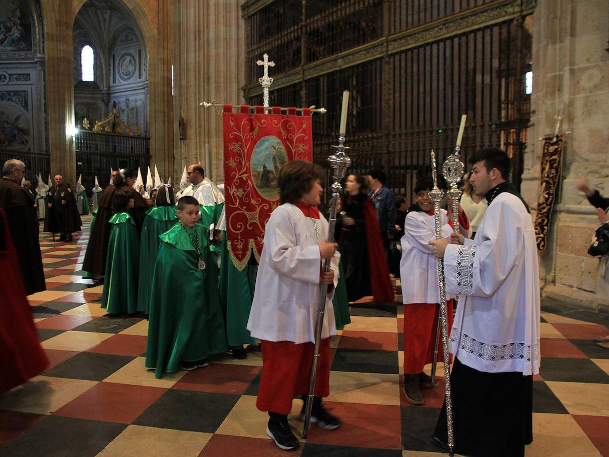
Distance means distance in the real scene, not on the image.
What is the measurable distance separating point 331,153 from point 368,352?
5.66 metres

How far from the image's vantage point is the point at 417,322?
3120mm

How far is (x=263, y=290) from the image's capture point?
2.49 metres

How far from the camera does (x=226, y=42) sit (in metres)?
11.3

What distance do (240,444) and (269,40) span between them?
9572mm

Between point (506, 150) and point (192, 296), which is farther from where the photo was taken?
point (506, 150)

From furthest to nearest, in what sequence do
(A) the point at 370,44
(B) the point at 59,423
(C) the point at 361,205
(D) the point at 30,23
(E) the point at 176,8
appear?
(D) the point at 30,23 > (E) the point at 176,8 > (A) the point at 370,44 > (C) the point at 361,205 > (B) the point at 59,423

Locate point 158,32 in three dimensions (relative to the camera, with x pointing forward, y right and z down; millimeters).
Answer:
(23762, -7061, -9461)

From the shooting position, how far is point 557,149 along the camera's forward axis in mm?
5280

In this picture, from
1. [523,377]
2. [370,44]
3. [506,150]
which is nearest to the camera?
[523,377]

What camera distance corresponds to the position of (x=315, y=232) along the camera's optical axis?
2.53 metres

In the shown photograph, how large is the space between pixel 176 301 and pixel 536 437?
2463 mm

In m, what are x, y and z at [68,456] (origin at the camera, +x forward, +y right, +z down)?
(2.46, -1.18, 1.14)

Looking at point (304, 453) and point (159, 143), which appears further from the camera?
point (159, 143)

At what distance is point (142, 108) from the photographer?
26137mm

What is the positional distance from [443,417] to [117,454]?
1650 mm

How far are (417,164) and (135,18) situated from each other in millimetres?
21094

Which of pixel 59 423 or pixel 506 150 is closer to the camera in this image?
pixel 59 423

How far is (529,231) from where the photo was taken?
2090mm

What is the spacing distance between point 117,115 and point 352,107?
19.7 metres

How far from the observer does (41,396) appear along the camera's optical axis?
3.19 m

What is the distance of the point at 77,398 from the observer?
315 centimetres

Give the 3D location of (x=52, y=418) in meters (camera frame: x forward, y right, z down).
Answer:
(2.88, -1.47, 1.11)
